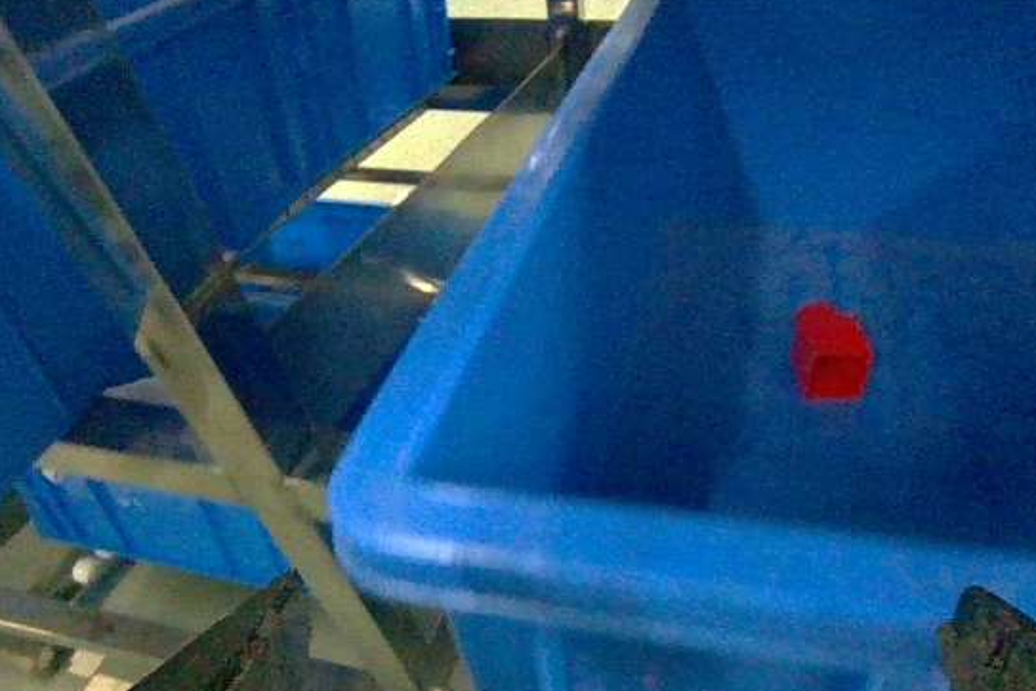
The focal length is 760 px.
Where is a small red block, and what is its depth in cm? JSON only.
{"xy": [832, 352], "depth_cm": 40.2}
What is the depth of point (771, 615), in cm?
13.0
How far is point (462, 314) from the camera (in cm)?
20.3
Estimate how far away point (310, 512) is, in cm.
42.5
